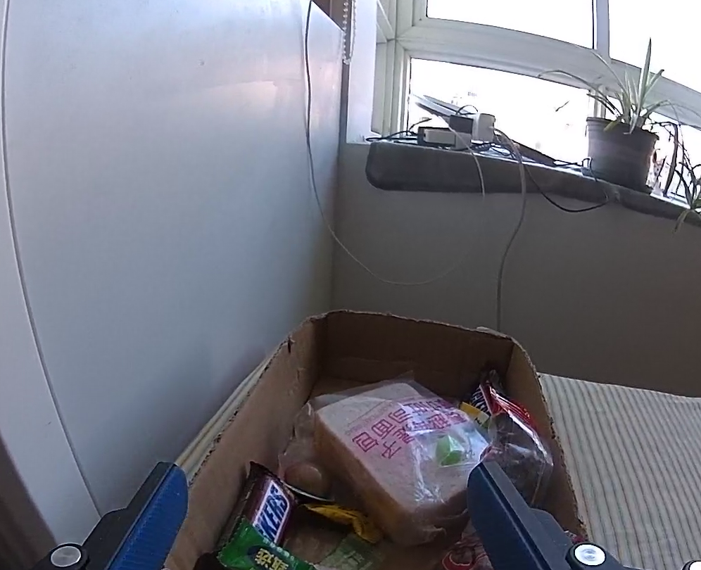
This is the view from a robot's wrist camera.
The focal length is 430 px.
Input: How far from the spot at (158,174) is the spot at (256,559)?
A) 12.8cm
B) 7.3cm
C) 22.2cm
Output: C
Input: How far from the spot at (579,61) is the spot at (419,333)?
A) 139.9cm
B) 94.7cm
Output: A
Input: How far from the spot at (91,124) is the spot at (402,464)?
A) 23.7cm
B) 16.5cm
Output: A
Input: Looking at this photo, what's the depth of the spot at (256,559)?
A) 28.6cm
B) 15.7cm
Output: B
